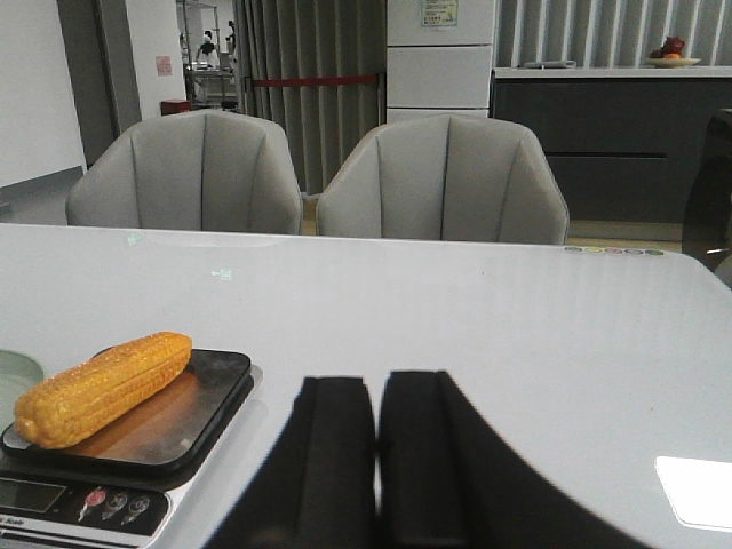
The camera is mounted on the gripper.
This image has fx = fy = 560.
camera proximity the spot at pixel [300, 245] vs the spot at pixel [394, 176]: spot at pixel [300, 245]
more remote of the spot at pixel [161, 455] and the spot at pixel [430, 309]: spot at pixel [430, 309]
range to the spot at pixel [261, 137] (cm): 121.2
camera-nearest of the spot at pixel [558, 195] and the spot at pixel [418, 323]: spot at pixel [418, 323]
